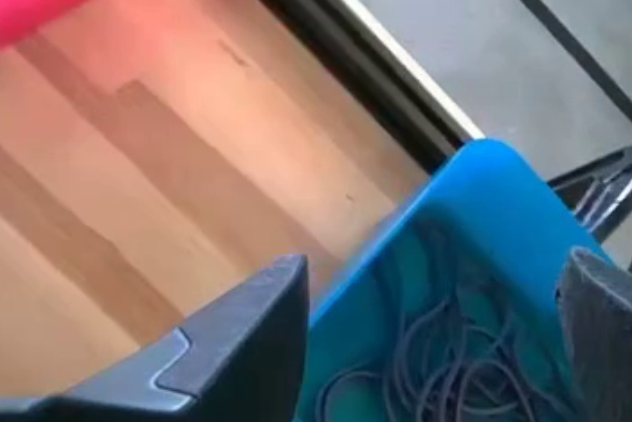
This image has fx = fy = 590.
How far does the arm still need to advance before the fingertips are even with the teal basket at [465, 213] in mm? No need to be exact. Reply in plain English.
I'd say 140 mm.
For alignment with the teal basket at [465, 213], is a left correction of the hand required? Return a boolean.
False
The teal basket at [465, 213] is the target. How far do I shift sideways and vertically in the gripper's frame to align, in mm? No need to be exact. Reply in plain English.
You'd move 24 mm right and 50 mm down.
